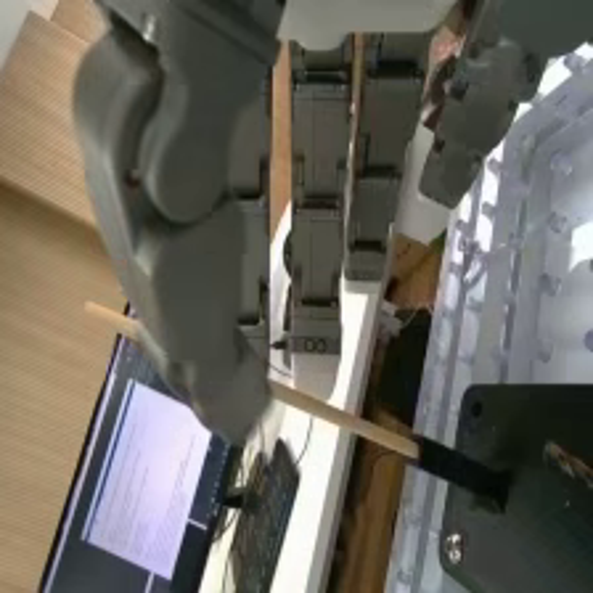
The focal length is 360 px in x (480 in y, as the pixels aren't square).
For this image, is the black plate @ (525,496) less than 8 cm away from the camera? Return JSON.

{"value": false}

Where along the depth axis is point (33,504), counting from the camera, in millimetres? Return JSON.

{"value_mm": 2125}

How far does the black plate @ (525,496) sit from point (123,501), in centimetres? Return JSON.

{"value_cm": 85.3}

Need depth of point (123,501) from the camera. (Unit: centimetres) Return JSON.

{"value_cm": 79.0}

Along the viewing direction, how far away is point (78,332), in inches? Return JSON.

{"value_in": 90.7}

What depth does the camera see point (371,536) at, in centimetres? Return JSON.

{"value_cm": 160.5}

